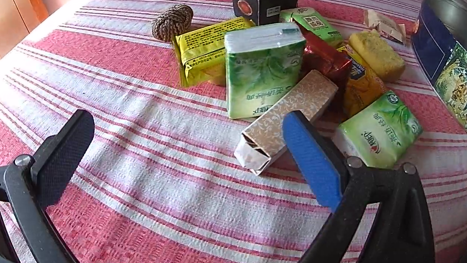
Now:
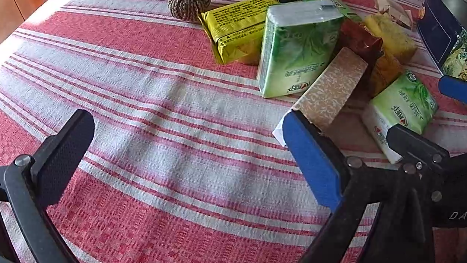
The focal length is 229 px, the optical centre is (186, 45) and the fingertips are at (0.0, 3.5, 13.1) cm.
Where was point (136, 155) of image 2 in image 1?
[107, 164]
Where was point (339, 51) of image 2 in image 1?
[307, 74]
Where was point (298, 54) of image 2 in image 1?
[257, 79]
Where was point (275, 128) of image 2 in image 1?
[236, 149]
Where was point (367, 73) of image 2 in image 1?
[337, 96]
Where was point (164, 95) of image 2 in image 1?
[137, 113]
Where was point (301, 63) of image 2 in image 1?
[262, 87]
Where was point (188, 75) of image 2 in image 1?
[162, 94]
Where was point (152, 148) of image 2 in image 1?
[122, 159]
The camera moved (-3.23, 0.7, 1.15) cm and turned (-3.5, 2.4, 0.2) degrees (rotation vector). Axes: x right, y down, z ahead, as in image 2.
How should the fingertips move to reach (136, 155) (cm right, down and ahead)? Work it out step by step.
Same point in image 1: (107, 164)
Lens distortion: too large to triangulate
Depth by eye ≈ 14.4 cm
Right of the camera ≈ -3.5 cm
Down from the camera ≈ 7.6 cm
Offset = (right, down, depth) - fingertips = (-3.5, 7.6, 14.4) - (0.0, 3.5, 13.1) = (-3.5, 4.1, 1.3) cm
Would closing now pinch that exact spot? no
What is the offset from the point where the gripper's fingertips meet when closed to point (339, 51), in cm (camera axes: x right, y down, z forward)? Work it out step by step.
Same point in image 1: (307, 74)
Lens distortion: too large to triangulate
Depth by eye ≈ 14.6 cm
Right of the camera ≈ 11.7 cm
Down from the camera ≈ 0.5 cm
Offset = (right, down, depth) - fingertips = (11.7, 0.5, 14.6) - (0.0, 3.5, 13.1) = (11.7, -3.0, 1.5) cm
Would closing now pinch that exact spot? no
